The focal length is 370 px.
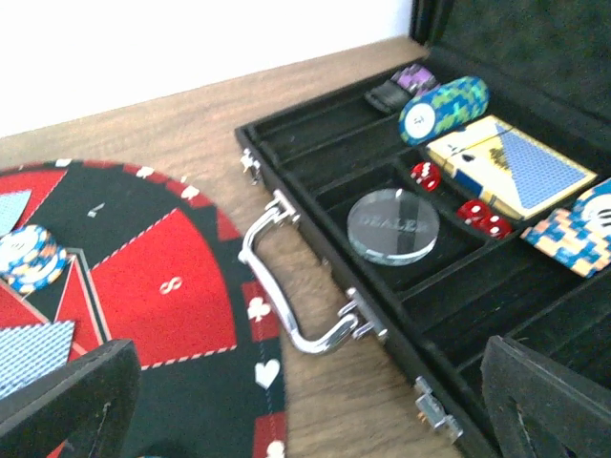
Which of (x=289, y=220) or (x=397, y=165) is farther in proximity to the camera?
(x=397, y=165)

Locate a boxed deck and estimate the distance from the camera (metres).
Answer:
(506,162), 0.262 metres

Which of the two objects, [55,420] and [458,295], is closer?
[55,420]

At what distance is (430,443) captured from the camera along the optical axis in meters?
0.176

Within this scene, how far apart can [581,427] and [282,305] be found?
171 mm

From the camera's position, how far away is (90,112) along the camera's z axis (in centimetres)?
45.2

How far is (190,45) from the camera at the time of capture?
0.434m

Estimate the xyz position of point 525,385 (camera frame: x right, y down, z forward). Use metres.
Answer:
(0.046, 0.033, 0.077)

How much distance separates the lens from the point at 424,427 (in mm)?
180

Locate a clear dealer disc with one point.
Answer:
(393, 224)

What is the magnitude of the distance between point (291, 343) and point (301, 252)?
67 mm

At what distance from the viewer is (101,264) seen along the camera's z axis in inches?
10.57

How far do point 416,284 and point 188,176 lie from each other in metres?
0.218

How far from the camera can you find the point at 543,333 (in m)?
0.191

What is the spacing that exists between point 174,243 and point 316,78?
0.851ft

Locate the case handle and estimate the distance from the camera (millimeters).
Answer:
(273, 288), 230 millimeters

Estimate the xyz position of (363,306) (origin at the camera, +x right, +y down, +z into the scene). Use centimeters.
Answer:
(3.1, 4.1, 19.5)

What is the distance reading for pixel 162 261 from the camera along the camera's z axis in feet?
0.867

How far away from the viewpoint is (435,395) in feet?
0.521

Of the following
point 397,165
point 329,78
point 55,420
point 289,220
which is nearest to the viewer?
point 55,420
